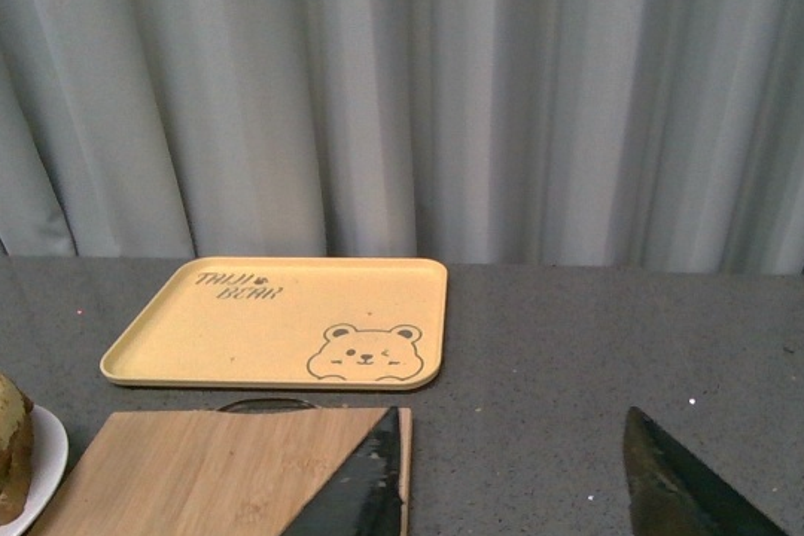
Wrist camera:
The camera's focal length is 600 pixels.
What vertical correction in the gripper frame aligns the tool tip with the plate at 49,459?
Down by 24.2 cm.
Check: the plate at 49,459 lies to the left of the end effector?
Yes.
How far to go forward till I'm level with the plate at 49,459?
Roughly 22.2 cm.
